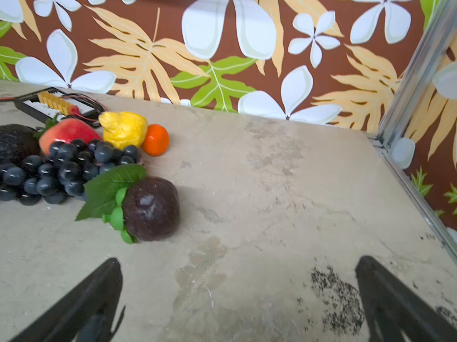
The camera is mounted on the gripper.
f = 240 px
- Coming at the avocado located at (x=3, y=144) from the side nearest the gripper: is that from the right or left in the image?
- right
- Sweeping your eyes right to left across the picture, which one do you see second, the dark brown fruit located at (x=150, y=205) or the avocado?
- the avocado
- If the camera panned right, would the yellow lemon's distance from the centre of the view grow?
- yes
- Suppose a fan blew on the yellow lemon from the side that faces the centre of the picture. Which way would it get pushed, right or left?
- left
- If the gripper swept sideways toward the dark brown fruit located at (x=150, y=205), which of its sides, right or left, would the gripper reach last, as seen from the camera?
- left
